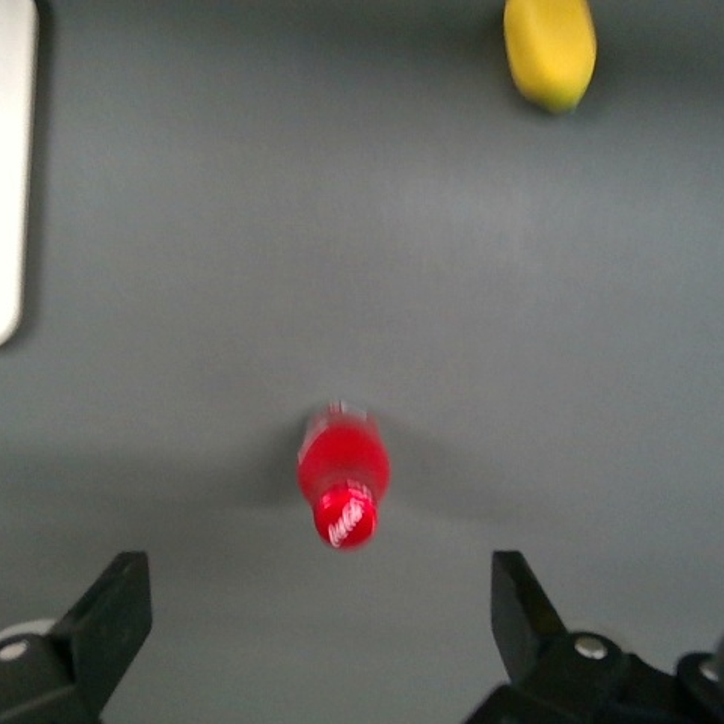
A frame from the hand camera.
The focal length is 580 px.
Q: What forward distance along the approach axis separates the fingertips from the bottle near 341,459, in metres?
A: 0.141 metres ahead.
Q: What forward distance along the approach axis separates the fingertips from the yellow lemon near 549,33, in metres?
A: 0.247 metres ahead.
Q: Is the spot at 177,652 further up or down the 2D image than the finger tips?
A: In the 2D image, the spot at 177,652 appears further down.
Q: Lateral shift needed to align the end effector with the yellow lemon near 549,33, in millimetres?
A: 136 millimetres to the right, approximately.
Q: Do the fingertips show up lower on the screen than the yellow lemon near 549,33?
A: Yes.
